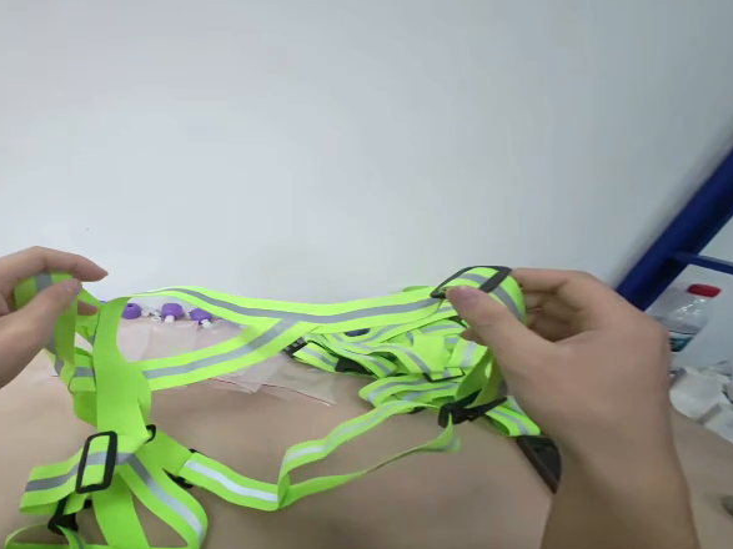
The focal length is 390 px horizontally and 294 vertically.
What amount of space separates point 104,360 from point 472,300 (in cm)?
24.6

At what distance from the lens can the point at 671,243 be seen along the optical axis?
2.858 feet

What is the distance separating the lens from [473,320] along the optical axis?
256 mm

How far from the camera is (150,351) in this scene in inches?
20.03

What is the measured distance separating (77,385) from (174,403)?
24.9cm

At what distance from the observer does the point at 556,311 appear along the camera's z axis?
294 millimetres

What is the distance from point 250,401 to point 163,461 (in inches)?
5.88

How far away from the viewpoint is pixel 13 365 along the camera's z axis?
0.133 meters

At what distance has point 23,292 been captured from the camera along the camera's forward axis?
17.0cm

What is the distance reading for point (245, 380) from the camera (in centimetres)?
51.6

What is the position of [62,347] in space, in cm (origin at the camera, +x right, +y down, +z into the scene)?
(-18.7, 6.5, 20.0)

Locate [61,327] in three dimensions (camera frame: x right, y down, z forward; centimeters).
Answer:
(-18.4, 4.5, 19.6)

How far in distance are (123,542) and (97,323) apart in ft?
0.783

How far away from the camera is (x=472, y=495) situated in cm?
45.7

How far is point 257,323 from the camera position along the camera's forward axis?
31.3cm

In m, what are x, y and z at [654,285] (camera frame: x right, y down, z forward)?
(0.421, 0.027, 0.898)
